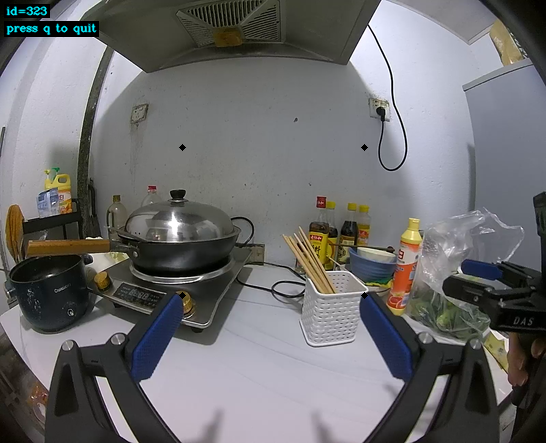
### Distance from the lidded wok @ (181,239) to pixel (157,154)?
~0.554 m.

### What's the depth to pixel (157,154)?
~0.733 m.

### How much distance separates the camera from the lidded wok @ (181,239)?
~0.397 m.

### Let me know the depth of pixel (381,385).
~0.228 m.

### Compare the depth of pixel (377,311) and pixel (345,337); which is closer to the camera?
Pixel (377,311).

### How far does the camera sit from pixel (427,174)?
~0.667 m.

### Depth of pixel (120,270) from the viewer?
~0.417 m.

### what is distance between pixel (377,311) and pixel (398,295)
~0.429 m.

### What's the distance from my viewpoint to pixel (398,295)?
~0.411 m.

